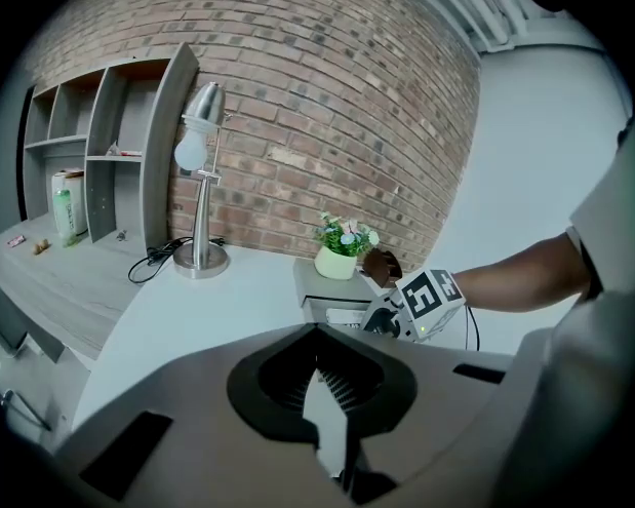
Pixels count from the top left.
- How far away from the viewer does the spot at column 357, row 215 sit?
A. 312 mm B. 156 mm C. 626 mm
- C
- Looking at this photo, what's the depth of the spot at column 343, row 203?
A. 1260 mm B. 583 mm
- B
- What's farther from the viewpoint: the spot at column 424, row 172 or the spot at column 217, row 258?
A. the spot at column 424, row 172 B. the spot at column 217, row 258
- A
- Say which is nearer to the lens: the spot at column 361, row 304 or the spot at column 441, row 217.
A. the spot at column 361, row 304 B. the spot at column 441, row 217
- A
- Estimate the distance from the camera to the spot at column 185, row 278.
A. 644 mm B. 308 mm C. 1346 mm
- B
